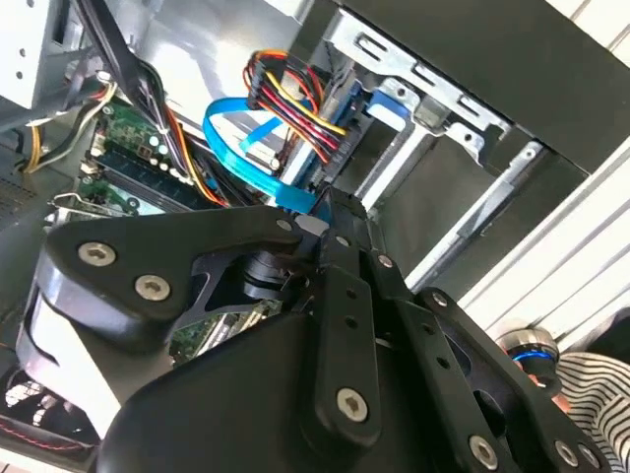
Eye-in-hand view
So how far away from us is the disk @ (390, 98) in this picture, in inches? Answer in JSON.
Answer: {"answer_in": 6.5}
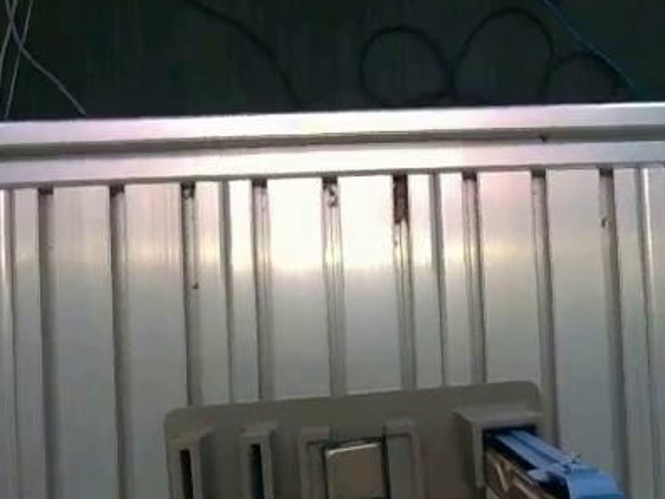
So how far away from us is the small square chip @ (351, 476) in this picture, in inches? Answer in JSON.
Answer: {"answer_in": 13.5}
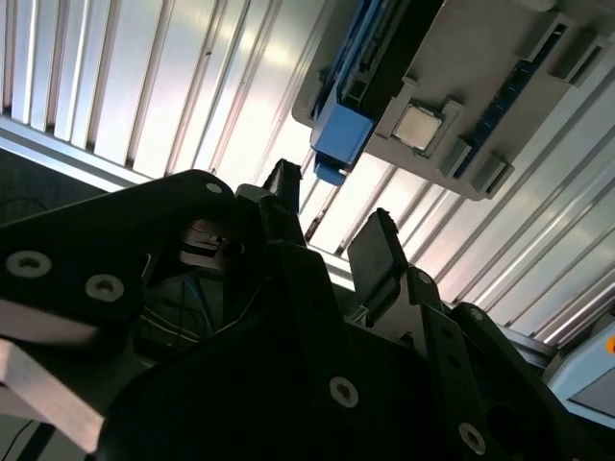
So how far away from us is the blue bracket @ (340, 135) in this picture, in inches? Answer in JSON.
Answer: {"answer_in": 7.7}
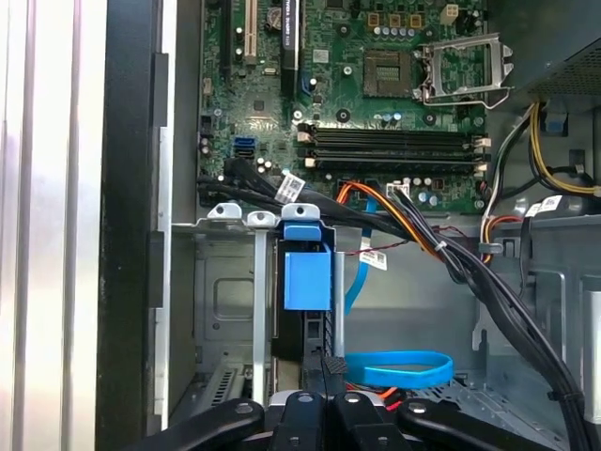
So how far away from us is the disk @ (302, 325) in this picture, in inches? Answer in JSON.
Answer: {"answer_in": 6.8}
